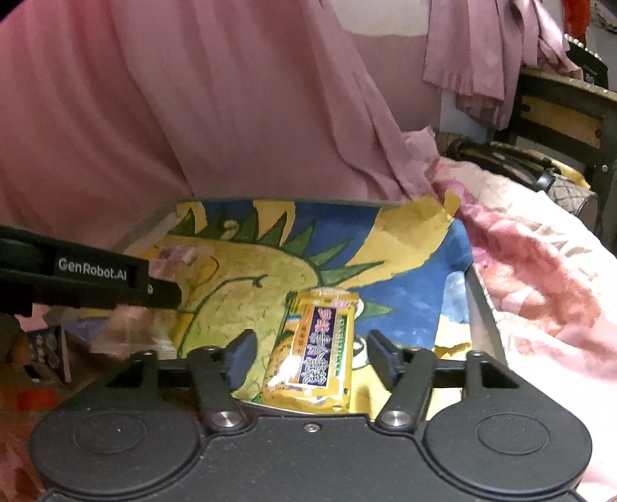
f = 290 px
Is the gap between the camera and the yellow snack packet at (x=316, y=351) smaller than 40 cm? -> yes
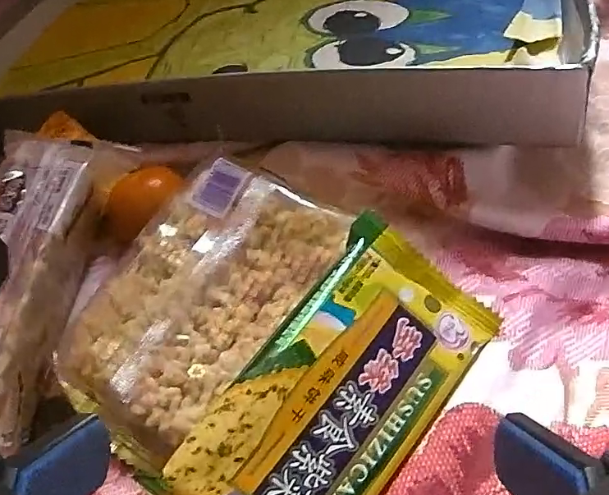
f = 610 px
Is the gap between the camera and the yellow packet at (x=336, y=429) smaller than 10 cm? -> no
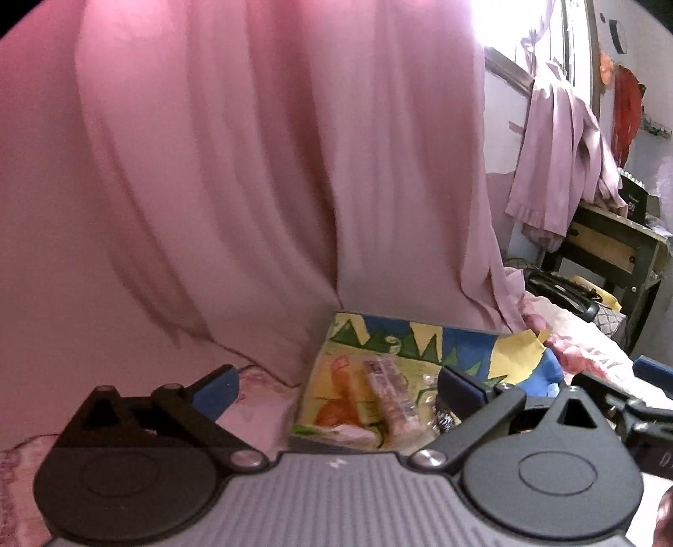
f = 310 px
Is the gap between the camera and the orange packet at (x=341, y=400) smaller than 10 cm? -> no
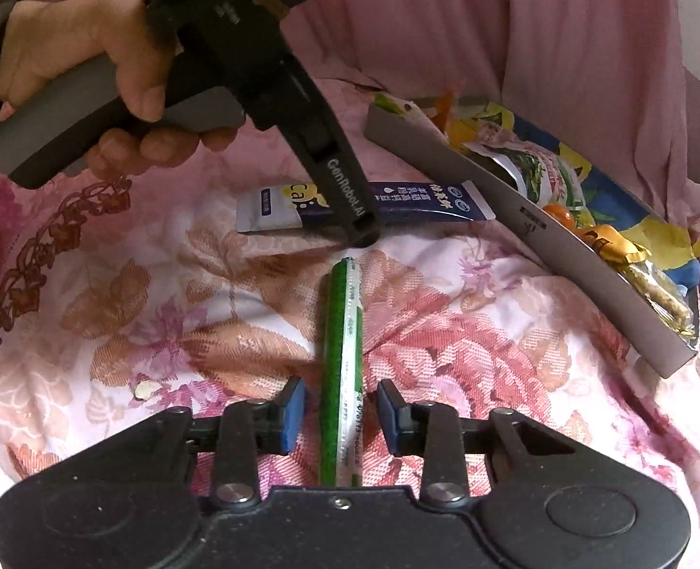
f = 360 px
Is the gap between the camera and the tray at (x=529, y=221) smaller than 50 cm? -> yes
